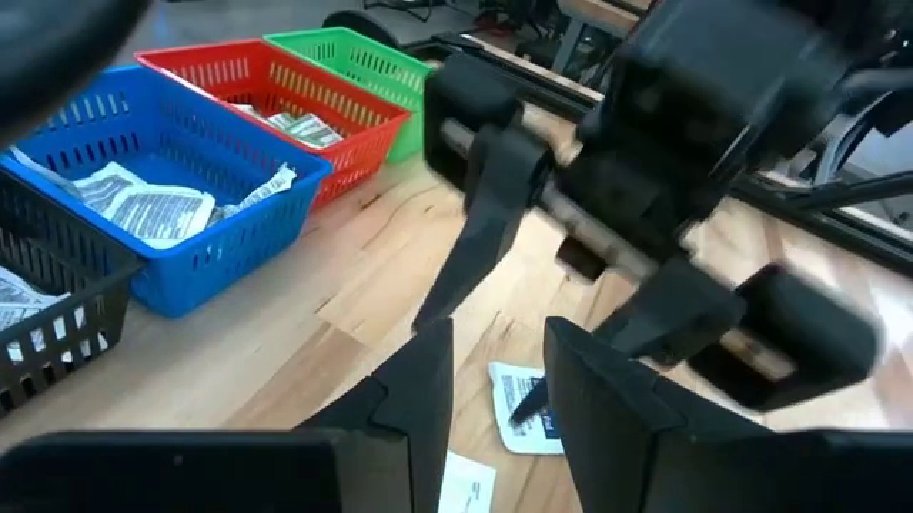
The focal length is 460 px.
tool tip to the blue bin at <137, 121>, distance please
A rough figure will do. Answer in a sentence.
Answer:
The distance separating the blue bin at <137, 121> from the fingertips is 31cm.
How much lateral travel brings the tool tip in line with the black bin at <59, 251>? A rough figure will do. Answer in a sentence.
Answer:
The horizontal offset in the image from the tool tip to the black bin at <59, 251> is 19cm left.
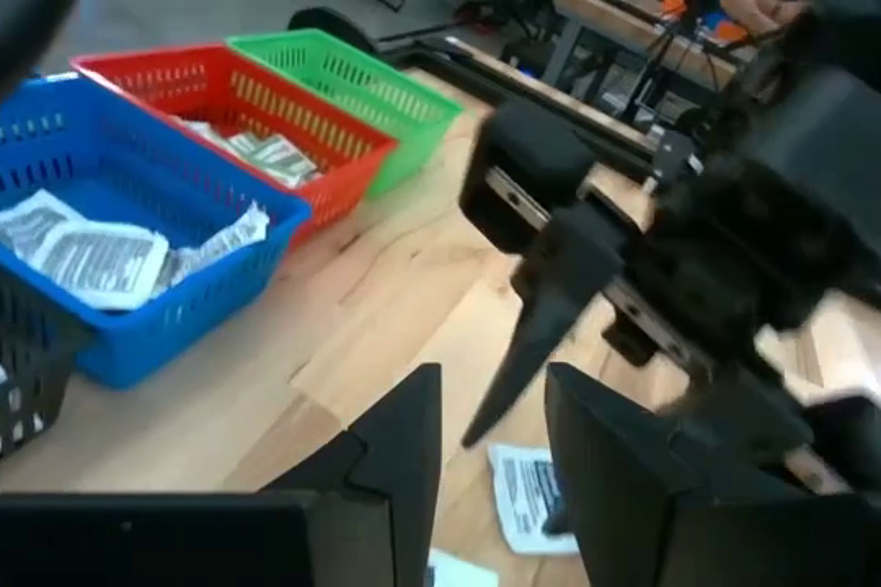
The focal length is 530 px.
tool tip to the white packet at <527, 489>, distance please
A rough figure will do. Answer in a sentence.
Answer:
The distance separating the white packet at <527, 489> from the fingertips is 16cm.
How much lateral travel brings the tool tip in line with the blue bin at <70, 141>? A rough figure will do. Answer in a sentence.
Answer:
The horizontal offset in the image from the tool tip to the blue bin is 21cm left.
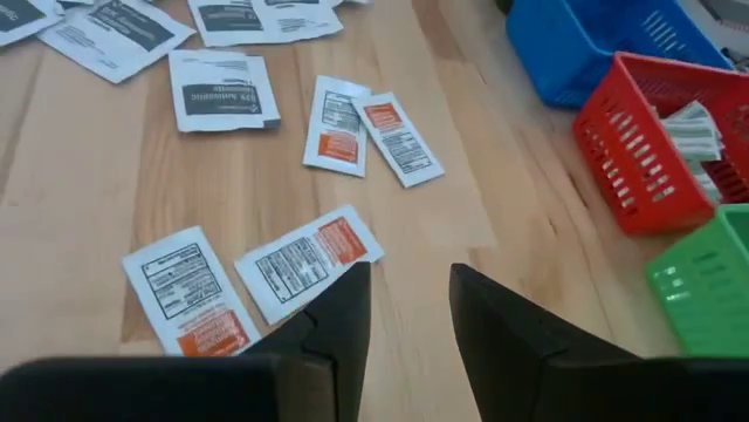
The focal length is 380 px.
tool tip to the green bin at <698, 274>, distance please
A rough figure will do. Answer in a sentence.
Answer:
The distance separating the green bin at <698, 274> from the fingertips is 18cm.
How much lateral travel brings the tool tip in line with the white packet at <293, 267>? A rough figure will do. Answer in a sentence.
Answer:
The horizontal offset in the image from the tool tip to the white packet at <293, 267> is 5cm left.
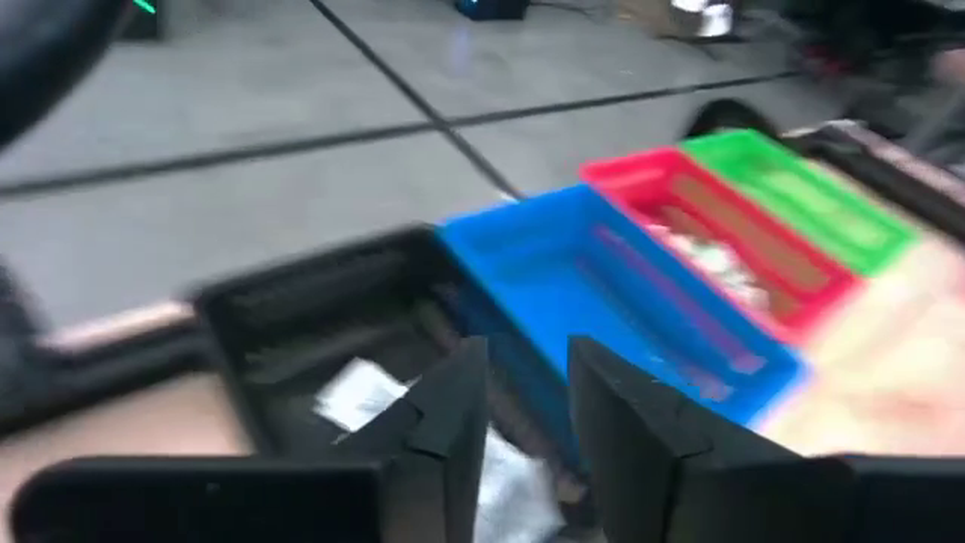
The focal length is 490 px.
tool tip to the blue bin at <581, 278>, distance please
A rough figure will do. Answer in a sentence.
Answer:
The distance separating the blue bin from the fingertips is 21cm.
